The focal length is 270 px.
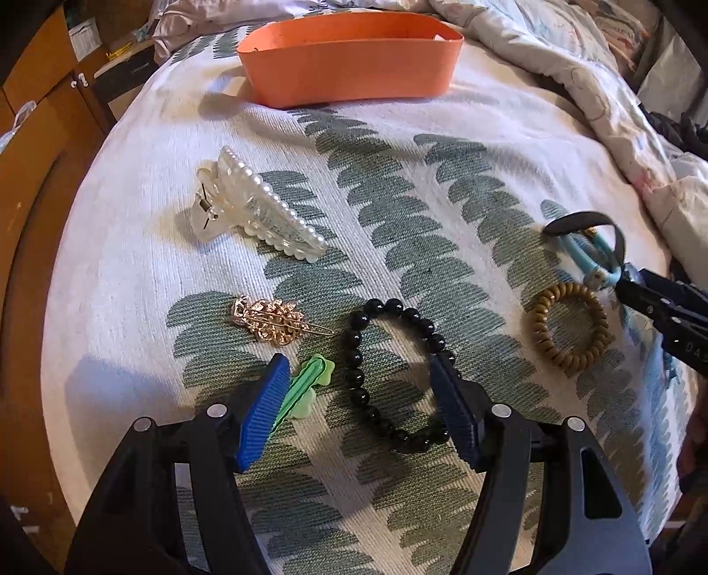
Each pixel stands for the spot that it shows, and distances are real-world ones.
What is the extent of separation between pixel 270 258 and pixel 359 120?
0.12m

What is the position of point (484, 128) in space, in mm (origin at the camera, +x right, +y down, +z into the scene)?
(112, -139, 190)

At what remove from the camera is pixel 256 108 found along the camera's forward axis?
0.18 meters

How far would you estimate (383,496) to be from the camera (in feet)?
0.33

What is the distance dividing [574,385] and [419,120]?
22.1 centimetres

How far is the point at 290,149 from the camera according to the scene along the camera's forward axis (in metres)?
0.18

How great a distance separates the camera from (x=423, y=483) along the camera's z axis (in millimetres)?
103

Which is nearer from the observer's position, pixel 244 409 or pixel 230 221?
pixel 244 409

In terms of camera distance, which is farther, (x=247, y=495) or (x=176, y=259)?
(x=176, y=259)

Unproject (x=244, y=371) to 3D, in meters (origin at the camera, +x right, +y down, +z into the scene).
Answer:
(-0.054, 0.041, 0.122)

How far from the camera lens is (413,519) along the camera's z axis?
0.312ft

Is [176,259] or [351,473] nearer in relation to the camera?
[351,473]

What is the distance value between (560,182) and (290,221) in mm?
224

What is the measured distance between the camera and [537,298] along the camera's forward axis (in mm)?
138

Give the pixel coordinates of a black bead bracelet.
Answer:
(394, 372)

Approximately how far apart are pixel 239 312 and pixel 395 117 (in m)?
0.19

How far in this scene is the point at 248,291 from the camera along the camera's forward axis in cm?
13.5

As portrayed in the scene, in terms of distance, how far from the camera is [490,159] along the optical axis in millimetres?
167
